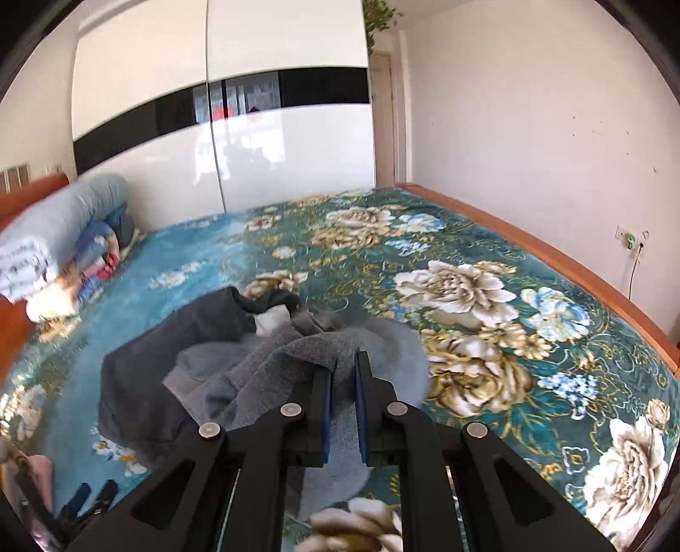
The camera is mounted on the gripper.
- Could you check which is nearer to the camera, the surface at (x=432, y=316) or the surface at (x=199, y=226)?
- the surface at (x=432, y=316)
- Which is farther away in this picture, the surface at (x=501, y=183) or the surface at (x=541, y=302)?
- the surface at (x=501, y=183)
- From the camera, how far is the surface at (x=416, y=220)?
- approx. 0.931 meters
